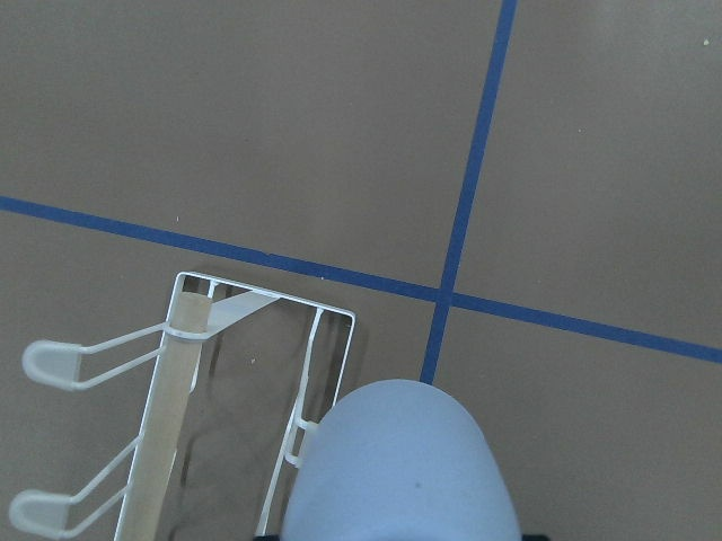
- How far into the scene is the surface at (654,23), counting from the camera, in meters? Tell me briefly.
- About 0.364 m from the camera.
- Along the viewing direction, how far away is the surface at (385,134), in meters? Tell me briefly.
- It's about 0.376 m away.
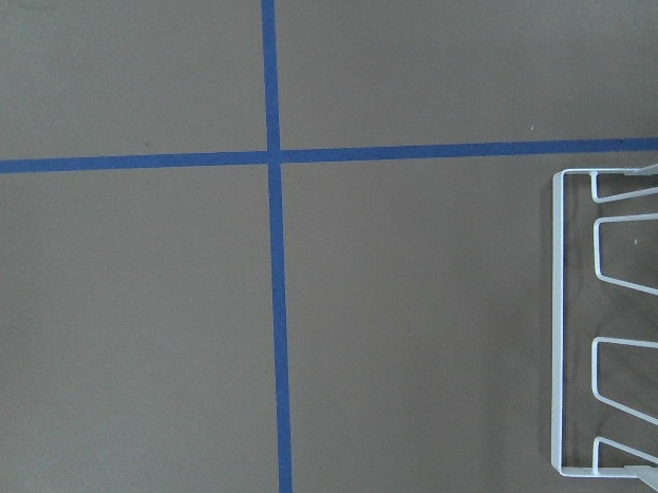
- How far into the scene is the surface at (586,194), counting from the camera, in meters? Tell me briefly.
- About 0.378 m from the camera.
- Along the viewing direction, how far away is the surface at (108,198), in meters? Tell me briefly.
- It's about 0.382 m away.
